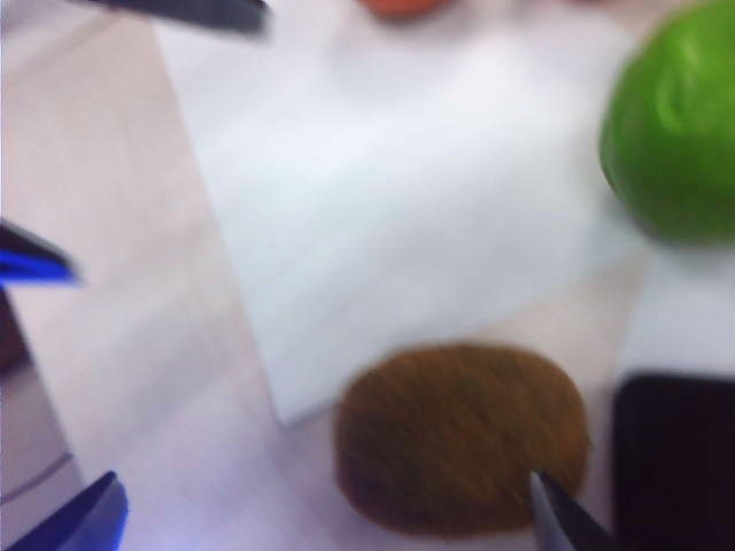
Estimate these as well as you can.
Check: the brown fuzzy kiwi lies to the left of the end effector? Answer in JSON. Answer: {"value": false}
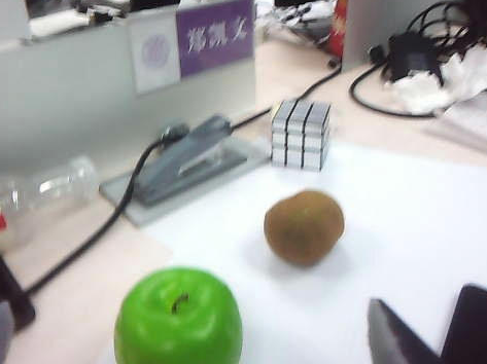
Check: the brown fuzzy kiwi lies to the left of the end effector? Answer in JSON. Answer: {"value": false}
